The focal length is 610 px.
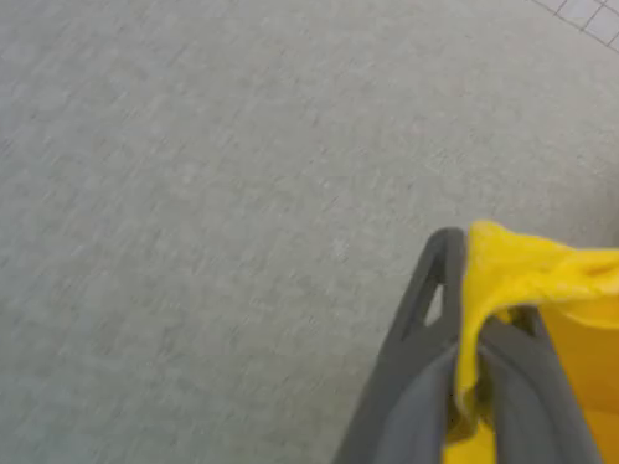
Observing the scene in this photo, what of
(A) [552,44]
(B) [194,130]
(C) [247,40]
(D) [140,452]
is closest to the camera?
(D) [140,452]

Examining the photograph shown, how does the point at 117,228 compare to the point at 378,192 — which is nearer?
the point at 117,228

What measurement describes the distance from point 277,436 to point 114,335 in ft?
0.158

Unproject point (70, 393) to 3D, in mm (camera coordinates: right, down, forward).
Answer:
(-55, 38, 159)

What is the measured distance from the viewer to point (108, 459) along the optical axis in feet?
0.505

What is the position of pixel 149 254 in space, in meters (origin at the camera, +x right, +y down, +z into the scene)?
(-0.043, 0.006, 0.181)

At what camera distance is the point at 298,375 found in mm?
174

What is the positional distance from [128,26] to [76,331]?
110 millimetres

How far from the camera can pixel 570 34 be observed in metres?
0.346

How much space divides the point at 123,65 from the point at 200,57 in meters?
0.025

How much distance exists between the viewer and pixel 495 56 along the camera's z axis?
293mm

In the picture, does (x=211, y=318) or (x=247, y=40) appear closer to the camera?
(x=211, y=318)

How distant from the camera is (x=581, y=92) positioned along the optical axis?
305 mm

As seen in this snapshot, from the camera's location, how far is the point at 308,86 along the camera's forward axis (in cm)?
23.2

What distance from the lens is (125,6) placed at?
226mm

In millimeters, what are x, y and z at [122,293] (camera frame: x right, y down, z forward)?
(-48, 16, 173)

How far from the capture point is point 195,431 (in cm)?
16.1

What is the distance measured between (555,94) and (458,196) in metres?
0.112

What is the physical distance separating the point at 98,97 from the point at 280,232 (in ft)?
0.228

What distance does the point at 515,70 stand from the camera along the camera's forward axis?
29.0 centimetres

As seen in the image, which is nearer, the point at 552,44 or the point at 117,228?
the point at 117,228

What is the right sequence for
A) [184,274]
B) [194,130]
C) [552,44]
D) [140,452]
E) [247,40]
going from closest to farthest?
[140,452], [184,274], [194,130], [247,40], [552,44]
